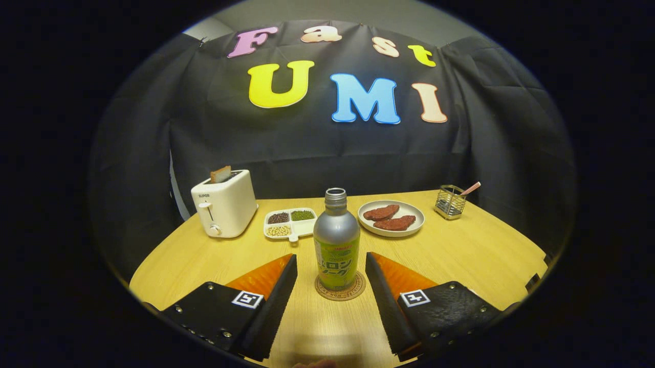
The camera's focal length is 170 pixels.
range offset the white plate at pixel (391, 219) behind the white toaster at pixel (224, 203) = 11.2 cm
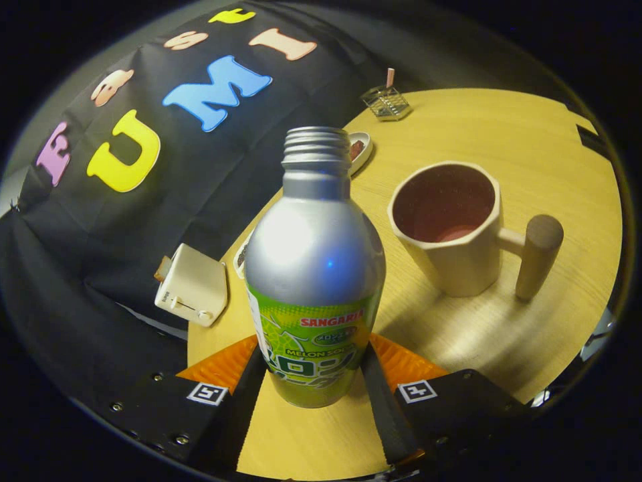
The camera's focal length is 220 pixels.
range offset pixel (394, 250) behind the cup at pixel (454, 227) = 7.7 cm
